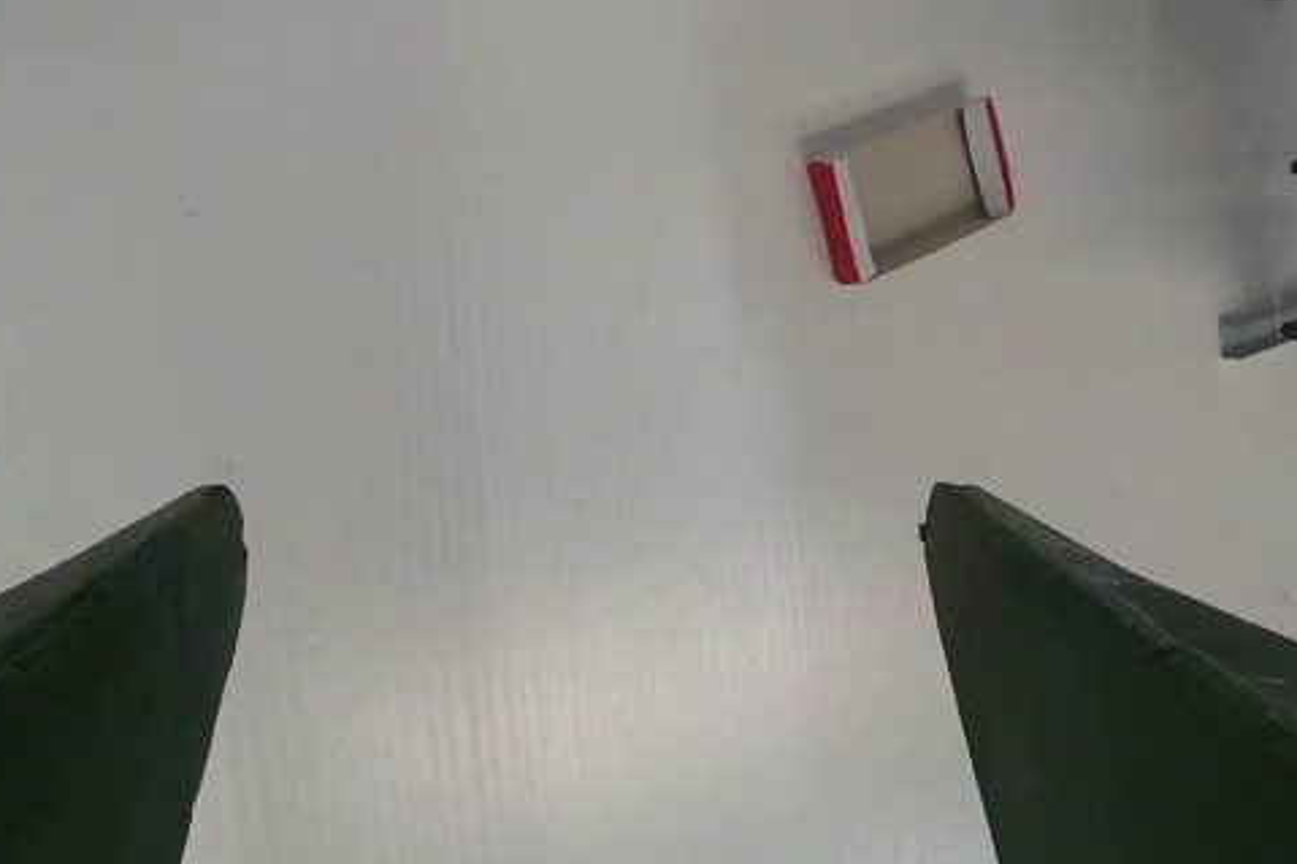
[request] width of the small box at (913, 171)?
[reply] Looks like 4.5 cm.
